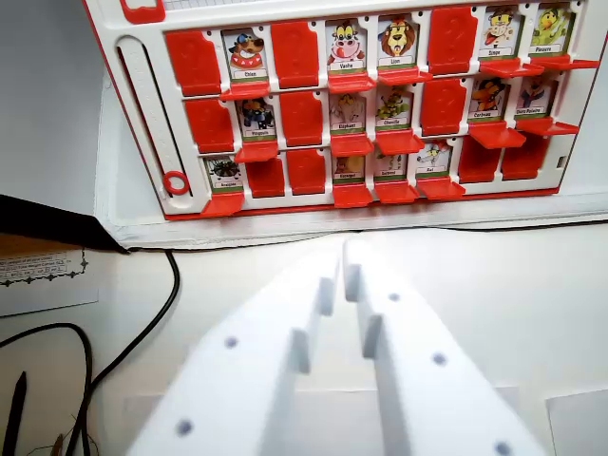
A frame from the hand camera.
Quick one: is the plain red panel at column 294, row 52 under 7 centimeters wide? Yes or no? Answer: Yes.
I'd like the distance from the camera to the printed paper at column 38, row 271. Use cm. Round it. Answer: 28 centimeters.
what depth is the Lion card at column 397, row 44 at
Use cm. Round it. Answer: 21 centimeters.
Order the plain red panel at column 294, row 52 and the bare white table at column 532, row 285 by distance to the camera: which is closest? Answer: The plain red panel.
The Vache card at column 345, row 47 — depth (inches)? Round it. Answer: 8 inches.
